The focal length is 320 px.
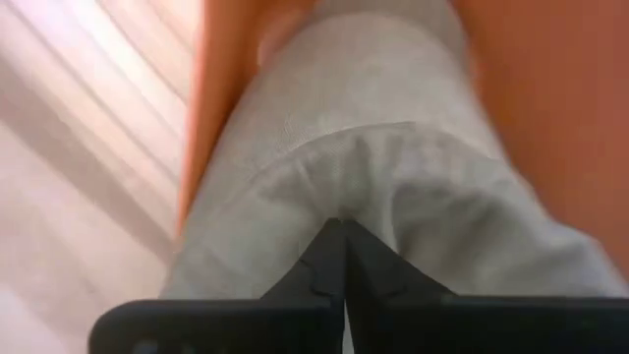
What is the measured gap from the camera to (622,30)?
0.380ft

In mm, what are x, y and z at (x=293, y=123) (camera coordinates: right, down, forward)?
(-7, -19, 110)

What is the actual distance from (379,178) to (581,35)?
0.111 metres

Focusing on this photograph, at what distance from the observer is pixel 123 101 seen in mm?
190

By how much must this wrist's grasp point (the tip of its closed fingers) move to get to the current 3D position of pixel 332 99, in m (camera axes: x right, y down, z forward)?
(-0.003, -0.046, 0.003)

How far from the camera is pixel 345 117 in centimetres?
10.6

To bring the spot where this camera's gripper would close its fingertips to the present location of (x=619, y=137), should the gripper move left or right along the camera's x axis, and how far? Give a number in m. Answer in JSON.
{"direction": "right", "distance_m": 0.107}

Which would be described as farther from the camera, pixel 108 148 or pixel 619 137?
pixel 108 148

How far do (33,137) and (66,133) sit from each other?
0.018 meters

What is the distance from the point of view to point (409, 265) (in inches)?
2.85

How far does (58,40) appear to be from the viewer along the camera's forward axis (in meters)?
0.183

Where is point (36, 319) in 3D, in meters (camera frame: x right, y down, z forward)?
(-0.168, 0.085, 0.193)

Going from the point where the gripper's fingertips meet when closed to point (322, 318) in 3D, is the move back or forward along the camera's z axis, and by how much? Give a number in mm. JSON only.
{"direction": "back", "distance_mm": 74}

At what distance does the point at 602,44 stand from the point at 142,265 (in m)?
0.255

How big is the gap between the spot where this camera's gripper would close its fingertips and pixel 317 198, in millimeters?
17

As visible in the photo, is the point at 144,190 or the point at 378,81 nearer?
the point at 378,81

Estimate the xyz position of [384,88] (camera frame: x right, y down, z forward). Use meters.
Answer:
(0.026, -0.033, 0.115)

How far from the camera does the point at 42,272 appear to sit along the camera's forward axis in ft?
0.627

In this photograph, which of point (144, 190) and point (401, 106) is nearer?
point (401, 106)

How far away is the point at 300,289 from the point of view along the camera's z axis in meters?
0.061

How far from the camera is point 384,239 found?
10.1 centimetres

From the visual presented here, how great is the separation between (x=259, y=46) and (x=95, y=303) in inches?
7.50

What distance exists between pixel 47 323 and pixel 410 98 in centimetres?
24.3

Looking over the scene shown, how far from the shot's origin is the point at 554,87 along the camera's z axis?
0.143 m

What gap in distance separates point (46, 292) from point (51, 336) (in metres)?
0.028
